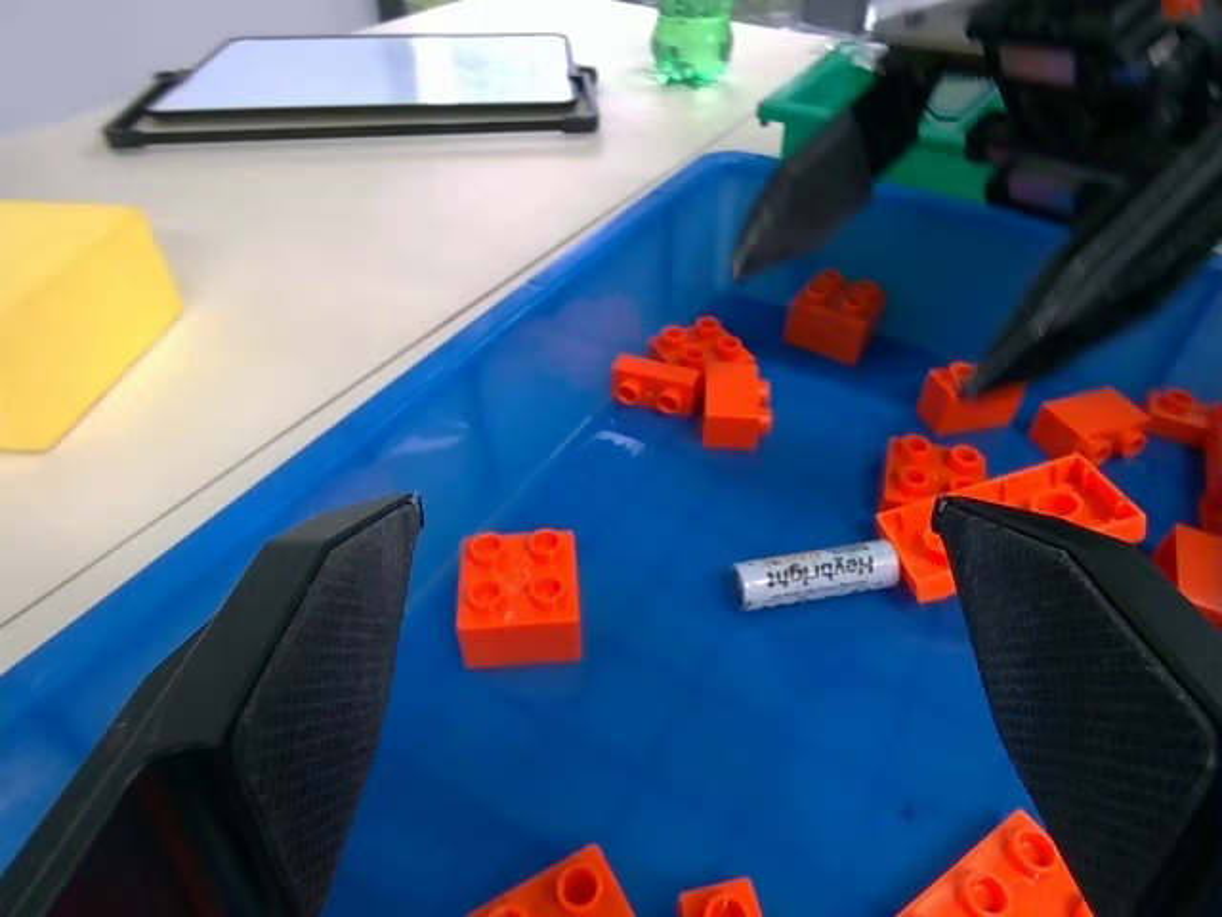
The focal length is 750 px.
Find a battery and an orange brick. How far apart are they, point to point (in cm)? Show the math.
Battery: pixel (850, 568), depth: about 20.7 cm
Orange brick: pixel (520, 591), depth: about 19.4 cm
Difference across the image: about 9.0 cm
Depth difference = 20.7 - 19.4 = 1.3 cm
Distance = sqrt(difference across the image^2 + depth difference^2) = sqrt(9.0^2 + 1.3^2) = 9.1 cm
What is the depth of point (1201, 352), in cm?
26.1
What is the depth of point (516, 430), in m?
0.233
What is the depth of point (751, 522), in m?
0.236
